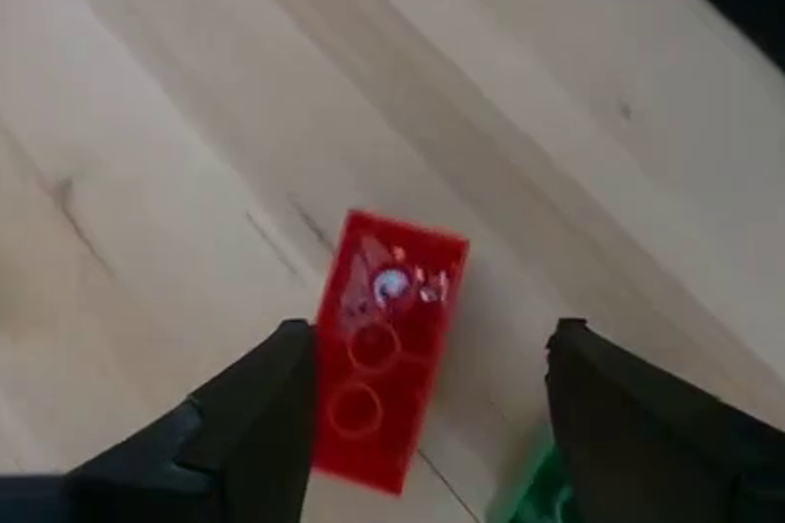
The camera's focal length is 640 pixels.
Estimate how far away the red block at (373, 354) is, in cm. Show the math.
Physical size ≈ 6.4 cm
Edge pixels: (340, 477), (410, 223)
Apparent size = √((410 − 340)² + (477 − 223)²) = 263 px
Distance from the camera = focal length × physical size / apparent size = 640 × 6.4 / 263 = 15.6 cm
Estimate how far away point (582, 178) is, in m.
0.183
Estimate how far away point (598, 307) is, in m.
0.177
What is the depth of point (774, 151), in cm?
18.2
